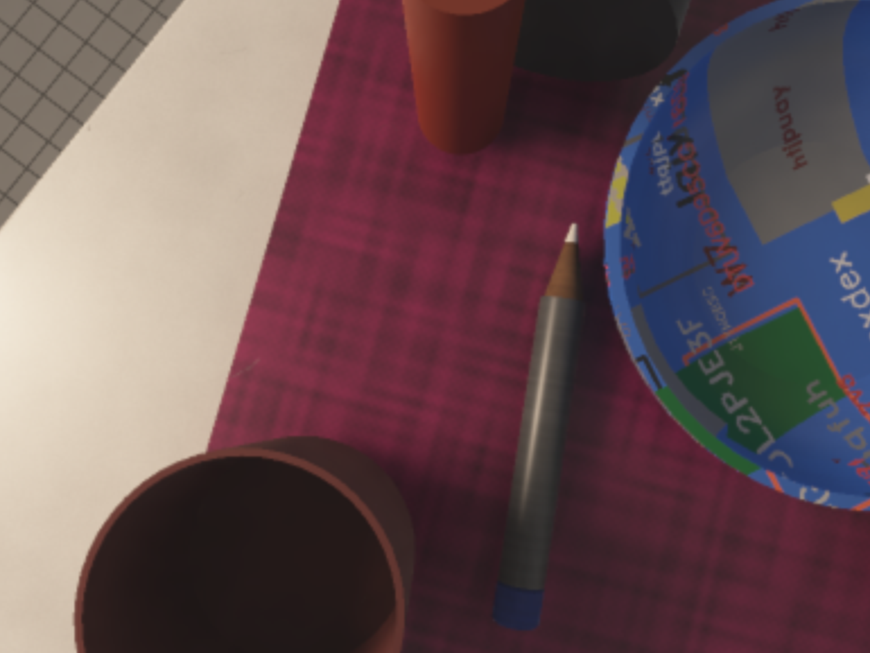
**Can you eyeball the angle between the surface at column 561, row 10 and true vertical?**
Approximately 0°.

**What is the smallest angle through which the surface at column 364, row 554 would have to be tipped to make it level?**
Approximately 0°.

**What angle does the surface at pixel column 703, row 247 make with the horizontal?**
Approximately 2°.

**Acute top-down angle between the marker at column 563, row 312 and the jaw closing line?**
Approximately 80°.

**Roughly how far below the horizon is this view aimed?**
Approximately 85°.

